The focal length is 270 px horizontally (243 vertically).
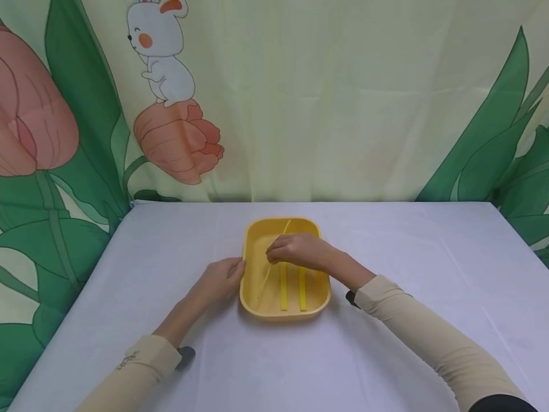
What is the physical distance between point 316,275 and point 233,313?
18.4 centimetres

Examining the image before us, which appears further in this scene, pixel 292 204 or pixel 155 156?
pixel 292 204

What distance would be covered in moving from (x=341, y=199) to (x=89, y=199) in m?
0.63

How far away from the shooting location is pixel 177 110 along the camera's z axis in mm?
605

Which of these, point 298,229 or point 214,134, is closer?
point 298,229

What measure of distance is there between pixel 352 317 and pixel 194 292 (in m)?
0.29

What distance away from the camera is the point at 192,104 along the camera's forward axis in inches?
23.73

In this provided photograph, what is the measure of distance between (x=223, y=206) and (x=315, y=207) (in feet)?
0.85

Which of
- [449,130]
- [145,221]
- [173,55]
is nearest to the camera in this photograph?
[173,55]

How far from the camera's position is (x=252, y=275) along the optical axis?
22.24 inches

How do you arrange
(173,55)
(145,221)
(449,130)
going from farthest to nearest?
1. (145,221)
2. (449,130)
3. (173,55)

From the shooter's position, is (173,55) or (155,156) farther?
(155,156)

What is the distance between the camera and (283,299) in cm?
53.0

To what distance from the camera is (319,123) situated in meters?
0.59

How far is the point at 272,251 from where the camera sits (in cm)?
49.2

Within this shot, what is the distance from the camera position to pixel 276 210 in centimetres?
74.0

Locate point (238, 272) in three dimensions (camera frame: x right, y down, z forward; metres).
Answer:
(-0.065, 0.136, 0.498)

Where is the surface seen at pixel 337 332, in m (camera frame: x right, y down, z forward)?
(0.115, 0.255, 0.479)

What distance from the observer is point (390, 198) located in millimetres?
761

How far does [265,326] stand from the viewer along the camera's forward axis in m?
0.50

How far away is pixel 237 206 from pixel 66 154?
14.97 inches

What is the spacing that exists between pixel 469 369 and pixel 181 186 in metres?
0.72

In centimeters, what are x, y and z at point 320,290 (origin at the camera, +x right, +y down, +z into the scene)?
(9.4, 19.1, 54.1)
